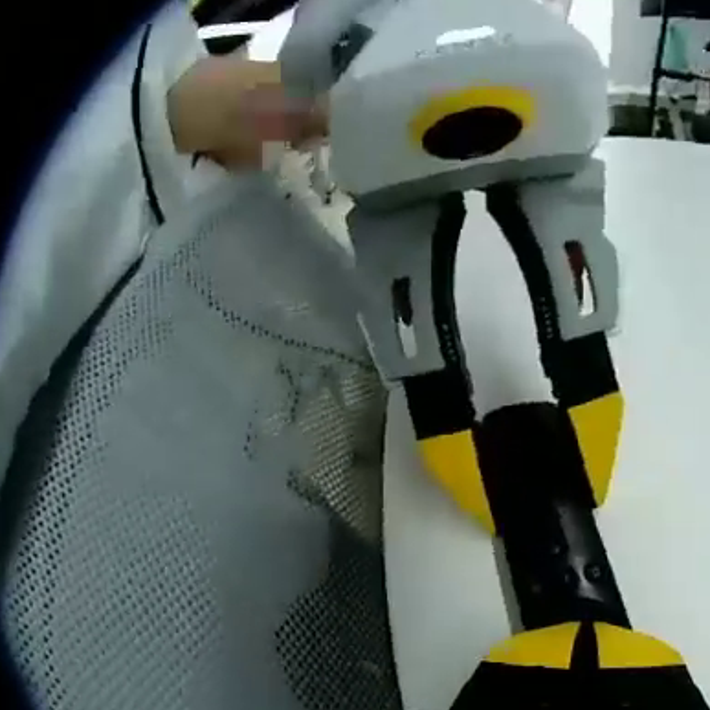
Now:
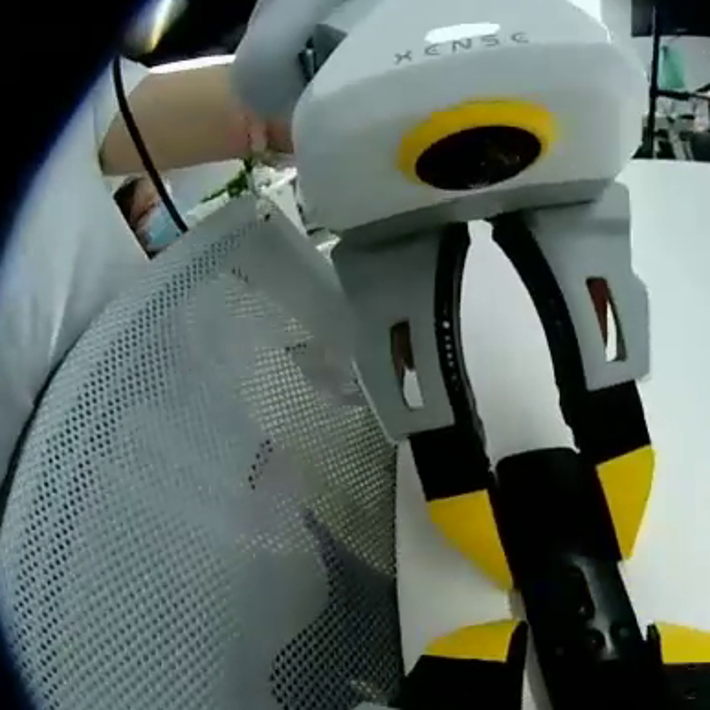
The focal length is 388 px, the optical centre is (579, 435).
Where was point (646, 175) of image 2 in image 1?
[641, 152]
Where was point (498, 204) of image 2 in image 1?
[488, 175]
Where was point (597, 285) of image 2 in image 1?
[573, 248]
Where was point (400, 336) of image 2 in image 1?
[400, 292]
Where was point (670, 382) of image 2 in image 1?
[652, 349]
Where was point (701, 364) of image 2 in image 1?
[683, 334]
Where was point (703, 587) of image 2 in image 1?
[676, 542]
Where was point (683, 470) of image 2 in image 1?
[660, 431]
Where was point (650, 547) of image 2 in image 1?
[626, 501]
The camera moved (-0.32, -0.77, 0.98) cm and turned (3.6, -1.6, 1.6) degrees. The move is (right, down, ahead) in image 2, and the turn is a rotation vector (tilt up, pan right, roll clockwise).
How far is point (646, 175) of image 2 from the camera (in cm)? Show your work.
In image 1: (641, 152)
Lens distortion: too large to triangulate
Depth ≈ 50.3 cm
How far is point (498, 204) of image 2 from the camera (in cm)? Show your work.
In image 1: (488, 175)
Lens distortion: too large to triangulate
Depth ≈ 8.9 cm
